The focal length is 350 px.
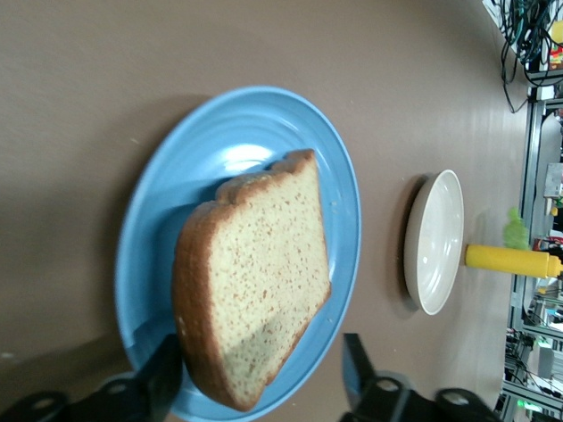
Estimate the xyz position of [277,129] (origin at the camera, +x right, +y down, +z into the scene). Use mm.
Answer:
(-2, -51, 220)

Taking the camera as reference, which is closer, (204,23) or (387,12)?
(204,23)

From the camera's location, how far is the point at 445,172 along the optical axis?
0.463 m

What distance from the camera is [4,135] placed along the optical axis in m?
0.131

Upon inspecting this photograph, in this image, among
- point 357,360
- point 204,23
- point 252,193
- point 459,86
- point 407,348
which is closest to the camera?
point 357,360

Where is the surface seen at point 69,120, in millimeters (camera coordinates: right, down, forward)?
(-89, -38, 146)

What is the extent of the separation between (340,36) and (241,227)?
0.222 metres

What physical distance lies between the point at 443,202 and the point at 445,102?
15.3cm

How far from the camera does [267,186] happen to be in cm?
16.8

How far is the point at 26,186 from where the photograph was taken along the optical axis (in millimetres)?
137

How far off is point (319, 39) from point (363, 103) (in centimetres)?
8.4

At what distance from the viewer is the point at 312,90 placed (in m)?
0.271

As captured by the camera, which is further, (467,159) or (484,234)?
(484,234)

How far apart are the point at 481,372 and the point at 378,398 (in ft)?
3.684

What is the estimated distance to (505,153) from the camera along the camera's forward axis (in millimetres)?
971

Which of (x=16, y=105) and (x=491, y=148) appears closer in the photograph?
(x=16, y=105)

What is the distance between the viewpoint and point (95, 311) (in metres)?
0.160

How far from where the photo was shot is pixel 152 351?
0.165 m

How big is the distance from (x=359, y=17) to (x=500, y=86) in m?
0.716

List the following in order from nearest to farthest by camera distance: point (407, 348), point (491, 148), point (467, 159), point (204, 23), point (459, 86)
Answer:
point (204, 23) < point (407, 348) < point (459, 86) < point (467, 159) < point (491, 148)

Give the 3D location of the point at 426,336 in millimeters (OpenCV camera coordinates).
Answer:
(232, 202, 545)

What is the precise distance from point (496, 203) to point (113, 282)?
101.1 centimetres

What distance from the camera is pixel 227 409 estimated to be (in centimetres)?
20.1
